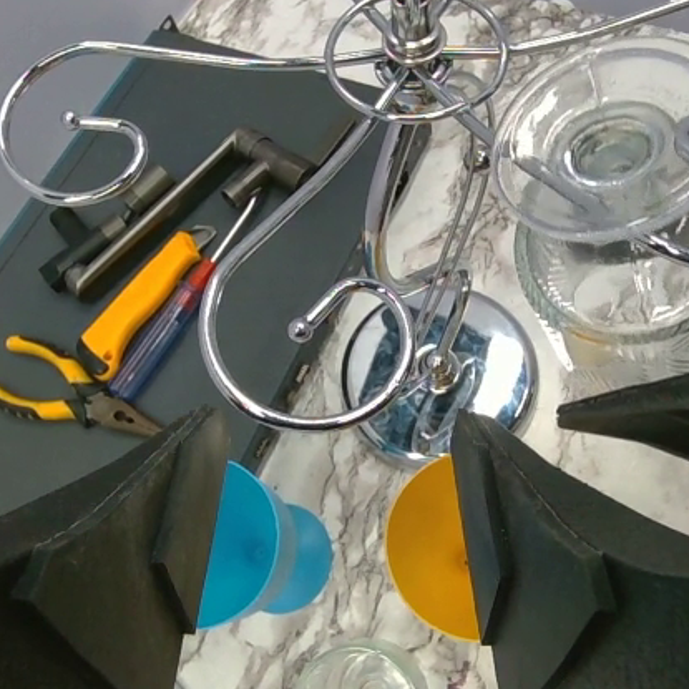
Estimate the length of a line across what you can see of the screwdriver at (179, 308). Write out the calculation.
Actual size ~ 18.6 cm
Opposite edges: (116, 395), (260, 200)
Size in the image = sqrt((260 - 116)**2 + (395 - 200)**2) = 242 px
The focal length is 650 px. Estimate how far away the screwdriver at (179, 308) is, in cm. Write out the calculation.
Depth = focal length * actual size / size in the image = 650 * 18.6 / 242 = 50.0 cm
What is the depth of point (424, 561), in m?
0.333
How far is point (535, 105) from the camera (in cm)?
16.1
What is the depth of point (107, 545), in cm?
8.3
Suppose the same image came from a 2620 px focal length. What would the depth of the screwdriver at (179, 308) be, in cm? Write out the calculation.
Depth = focal length * actual size / size in the image = 2620 * 18.6 / 242 = 201.4 cm
